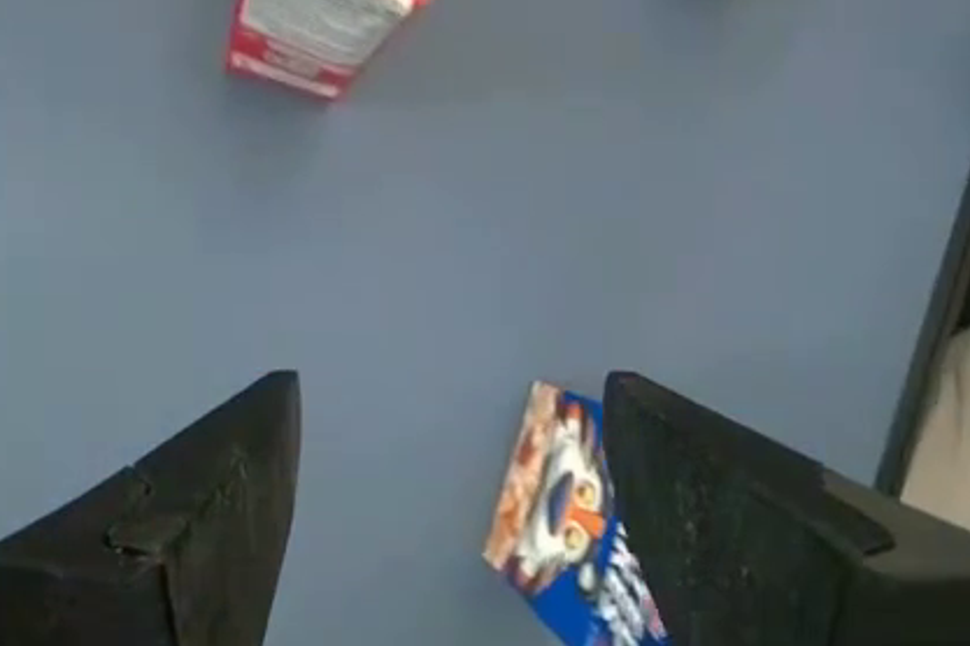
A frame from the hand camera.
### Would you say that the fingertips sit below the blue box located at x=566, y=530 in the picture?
no

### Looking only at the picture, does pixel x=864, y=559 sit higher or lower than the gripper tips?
lower

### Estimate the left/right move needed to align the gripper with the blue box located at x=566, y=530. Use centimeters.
4.6 centimeters to the right

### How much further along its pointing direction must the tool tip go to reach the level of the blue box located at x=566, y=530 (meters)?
roughly 0.097 meters

